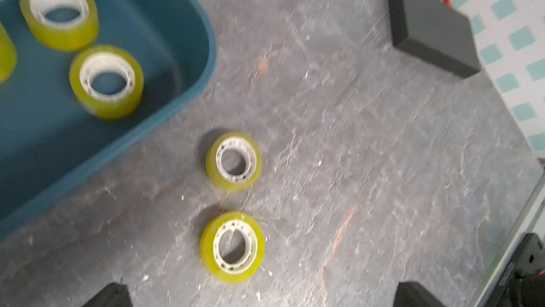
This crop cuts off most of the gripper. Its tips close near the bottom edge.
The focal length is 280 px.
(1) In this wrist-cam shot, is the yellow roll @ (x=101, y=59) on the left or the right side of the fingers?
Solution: left
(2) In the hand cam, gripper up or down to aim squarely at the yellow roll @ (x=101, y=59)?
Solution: up
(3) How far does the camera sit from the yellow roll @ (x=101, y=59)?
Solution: 20.9 cm
